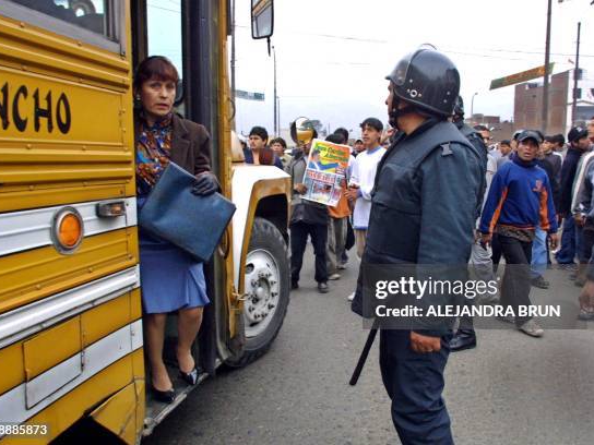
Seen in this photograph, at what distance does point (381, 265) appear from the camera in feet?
7.23

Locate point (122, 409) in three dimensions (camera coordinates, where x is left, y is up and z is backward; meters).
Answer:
(0.67, -0.72, -1.98)

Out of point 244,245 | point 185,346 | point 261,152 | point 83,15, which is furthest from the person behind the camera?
point 261,152

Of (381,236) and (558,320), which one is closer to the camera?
(381,236)

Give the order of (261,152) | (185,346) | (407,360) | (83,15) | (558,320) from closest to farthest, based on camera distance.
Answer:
(83,15), (407,360), (185,346), (558,320), (261,152)

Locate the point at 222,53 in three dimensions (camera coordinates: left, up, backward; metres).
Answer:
(0.40, 0.90, -2.77)

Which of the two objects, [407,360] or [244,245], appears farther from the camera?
[244,245]

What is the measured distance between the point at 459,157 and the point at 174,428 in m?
2.25

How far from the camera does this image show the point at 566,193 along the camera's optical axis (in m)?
7.11

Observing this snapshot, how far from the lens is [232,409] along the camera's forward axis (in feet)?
10.7

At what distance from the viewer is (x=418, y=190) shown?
204 centimetres

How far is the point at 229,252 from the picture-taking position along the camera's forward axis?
2.87 meters

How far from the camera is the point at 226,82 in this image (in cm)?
277

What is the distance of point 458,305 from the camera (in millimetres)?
2009

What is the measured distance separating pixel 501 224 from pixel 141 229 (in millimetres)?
3363

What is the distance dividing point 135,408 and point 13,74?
1.32m

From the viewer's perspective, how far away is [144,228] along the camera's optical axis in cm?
221

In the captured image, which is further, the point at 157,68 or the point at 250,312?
the point at 250,312

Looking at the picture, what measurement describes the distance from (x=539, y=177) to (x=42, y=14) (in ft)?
13.9

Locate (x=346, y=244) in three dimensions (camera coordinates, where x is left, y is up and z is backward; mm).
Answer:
(-737, -332, -7625)

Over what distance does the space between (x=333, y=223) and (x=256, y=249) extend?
298 cm

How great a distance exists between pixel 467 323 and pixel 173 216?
297 centimetres

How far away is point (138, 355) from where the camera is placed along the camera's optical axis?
209cm
